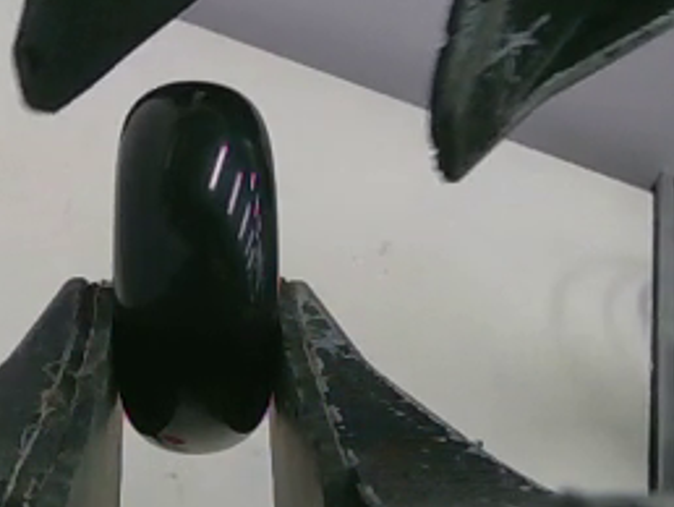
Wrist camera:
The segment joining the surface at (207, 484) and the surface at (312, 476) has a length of 39.1 centimetres.
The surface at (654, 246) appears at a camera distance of 74.4 centimetres.
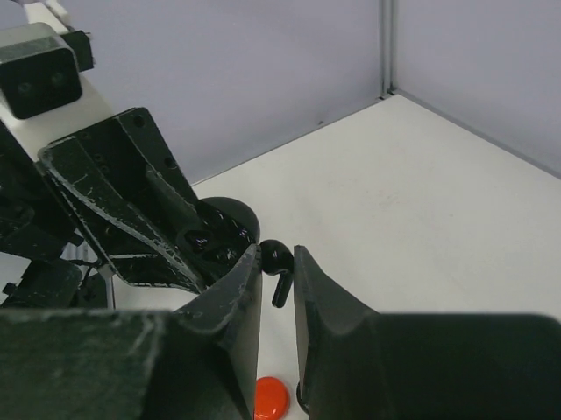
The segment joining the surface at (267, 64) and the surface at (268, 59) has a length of 0.9 centimetres.
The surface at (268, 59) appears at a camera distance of 70.2 centimetres.
